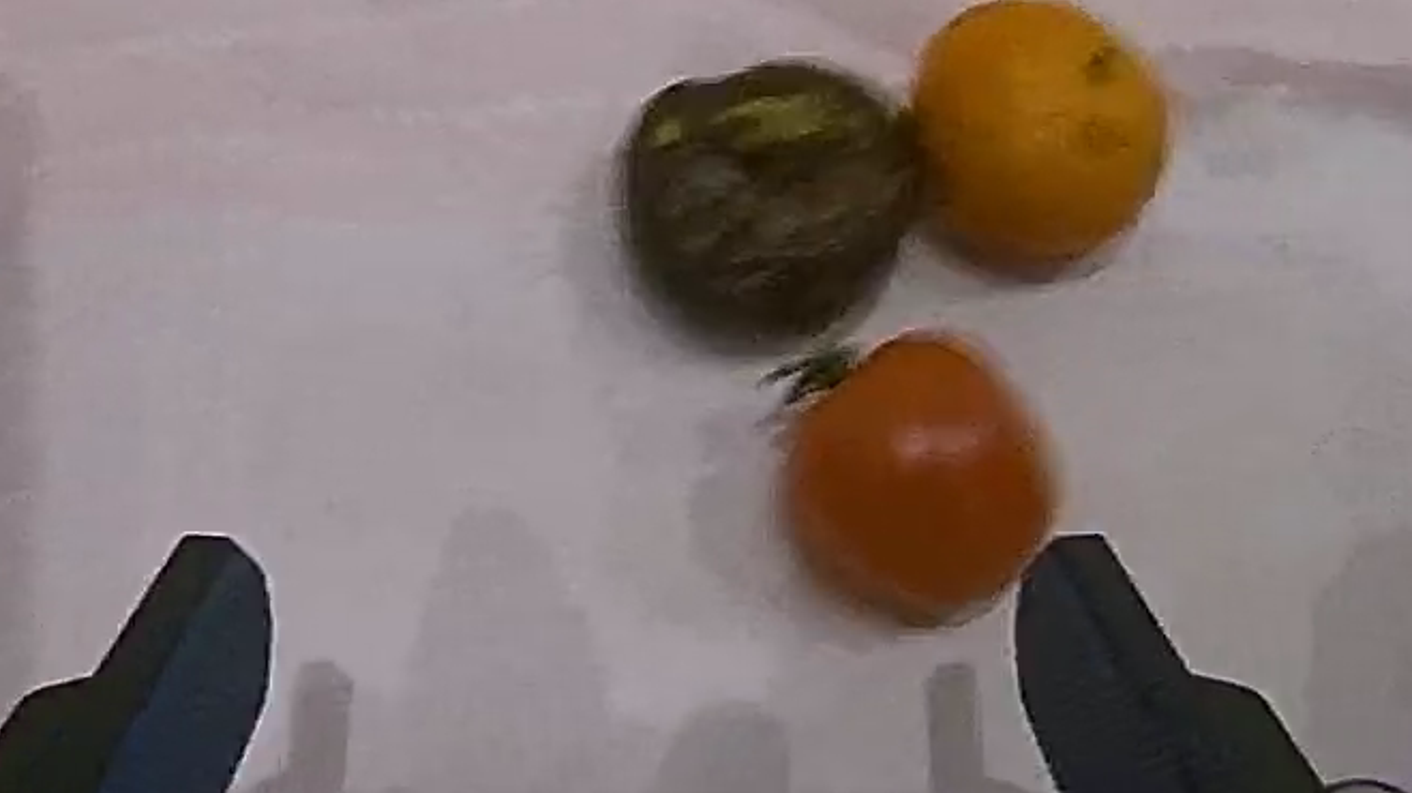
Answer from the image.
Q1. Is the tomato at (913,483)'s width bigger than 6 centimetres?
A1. No

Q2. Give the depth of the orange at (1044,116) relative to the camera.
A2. 16.8 centimetres

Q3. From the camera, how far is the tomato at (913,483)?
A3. 14.7 centimetres

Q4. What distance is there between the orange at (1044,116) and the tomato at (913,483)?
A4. 5.3 centimetres

